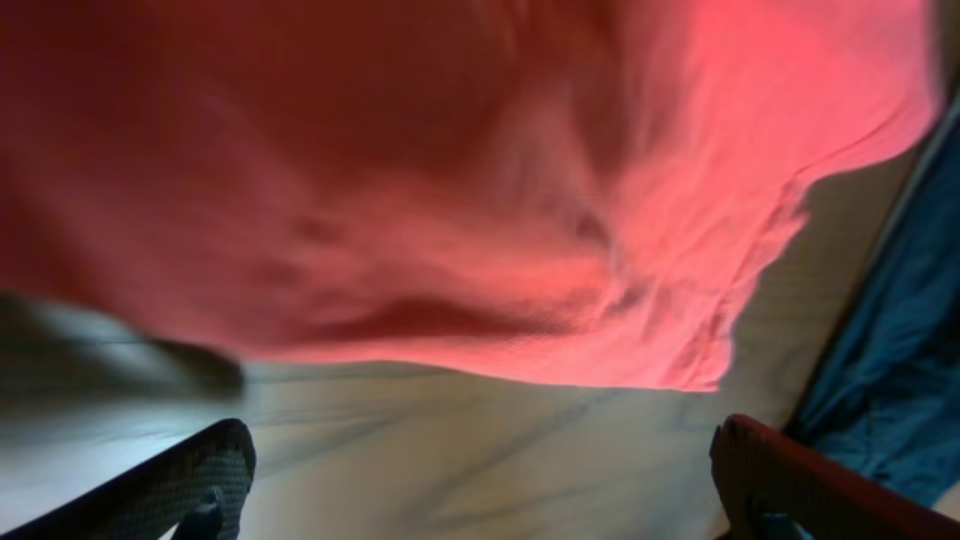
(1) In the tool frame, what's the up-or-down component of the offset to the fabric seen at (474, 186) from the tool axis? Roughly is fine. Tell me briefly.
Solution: Go 41 millimetres up.
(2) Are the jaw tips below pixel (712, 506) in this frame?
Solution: No.
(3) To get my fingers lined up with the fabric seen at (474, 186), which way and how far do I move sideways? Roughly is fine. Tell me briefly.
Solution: Roughly 1 millimetre to the left.
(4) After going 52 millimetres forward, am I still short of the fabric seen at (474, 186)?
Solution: no
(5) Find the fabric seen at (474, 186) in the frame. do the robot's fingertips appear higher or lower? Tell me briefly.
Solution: In the frame, the robot's fingertips appear lower than the fabric seen at (474, 186).
